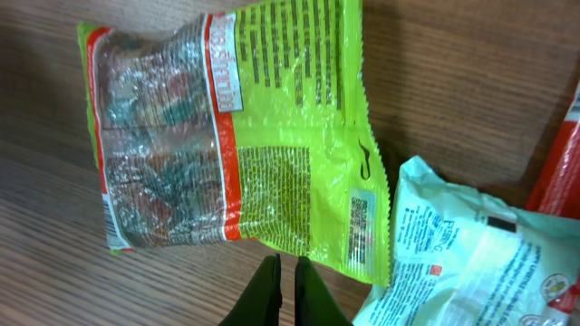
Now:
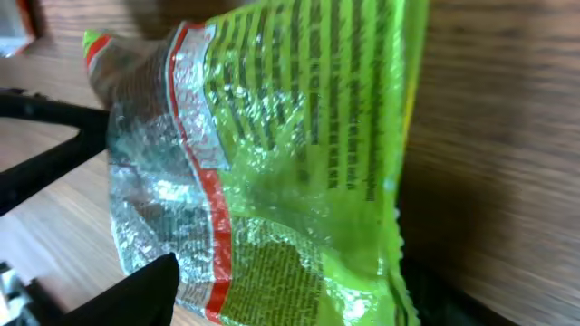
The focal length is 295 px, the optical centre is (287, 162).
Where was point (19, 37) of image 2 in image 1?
out of view
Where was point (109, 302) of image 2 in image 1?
on the gripper
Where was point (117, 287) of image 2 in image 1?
on the gripper
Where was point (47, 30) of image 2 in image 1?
out of view
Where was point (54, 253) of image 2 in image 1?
out of view
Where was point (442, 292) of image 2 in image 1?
on the gripper
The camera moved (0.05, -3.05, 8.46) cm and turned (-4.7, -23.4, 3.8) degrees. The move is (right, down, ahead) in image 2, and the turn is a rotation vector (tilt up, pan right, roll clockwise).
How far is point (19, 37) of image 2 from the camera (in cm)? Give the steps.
In image 1: out of view, so can't triangulate
Estimated depth: about 18.7 cm
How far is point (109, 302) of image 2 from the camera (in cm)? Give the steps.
In image 1: it moves with the camera, so can't triangulate
Estimated depth: about 6.2 cm
